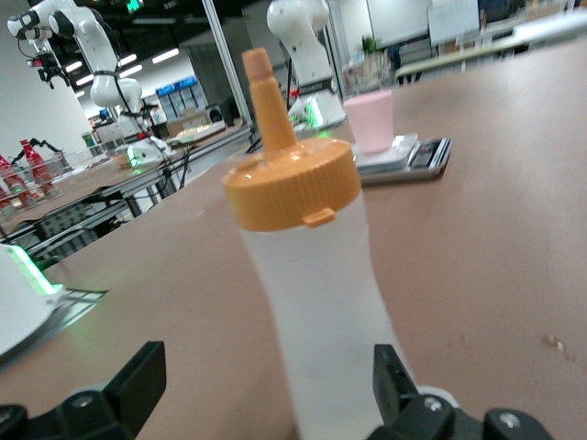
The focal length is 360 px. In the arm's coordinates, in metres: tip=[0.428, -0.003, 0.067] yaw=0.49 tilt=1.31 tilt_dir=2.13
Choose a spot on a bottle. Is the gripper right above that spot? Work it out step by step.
Bottle: at (294, 194)
Spot straight below the gripper: below the image
Error right in the image: about 0.032 m
Error up in the image: about -0.002 m
Image right, in the arm's axes = (cos(yaw), sin(yaw)) = (cos(0.49), sin(0.49)) = (0.882, 0.471)
Image up, in the arm's axes = (-sin(yaw), cos(yaw)) = (-0.471, 0.882)
Move = error right * image right + error up * image up = 0.032 * (0.882, 0.471) + (-0.002) * (-0.471, 0.882) = (0.029, 0.013) m
Target = tip + move = (0.428, -0.003) + (0.029, 0.013) = (0.457, 0.010) m
Length of the move = sqrt(0.029^2 + 0.013^2) = 0.032 m
Lined up (within 0.02 m)? 0.032 >= 0.02, so no
